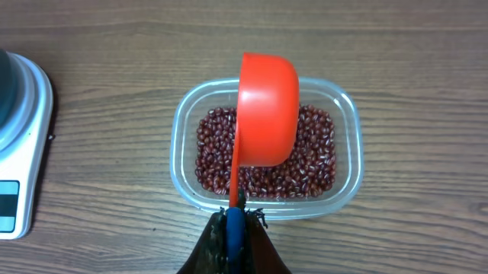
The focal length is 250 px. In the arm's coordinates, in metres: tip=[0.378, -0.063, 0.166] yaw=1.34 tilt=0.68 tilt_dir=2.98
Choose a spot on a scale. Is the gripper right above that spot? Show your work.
Scale: at (26, 88)
Where the gripper would land: (252, 209)
Offset right in the picture ~ -0.257 m
Offset up in the picture ~ 0.132 m
Picture right, in the arm's axes = (cos(yaw), sin(yaw)) = (cos(1.34), sin(1.34)) = (0.229, 0.973)
Picture up, in the arm's axes = (-sin(yaw), cos(yaw)) = (-0.973, 0.229)
Move = offset right * picture right + offset up * picture up = -0.257 * (0.229, 0.973) + 0.132 * (-0.973, 0.229) = (-0.187, -0.220) m
Goal = tip + move = (0.378, -0.063) + (-0.187, -0.220) = (0.191, -0.283) m
Distance to move = sqrt((-0.187)**2 + (-0.220)**2) = 0.289 m
Lined up (within 0.02 m)? 0.289 >= 0.02, so no
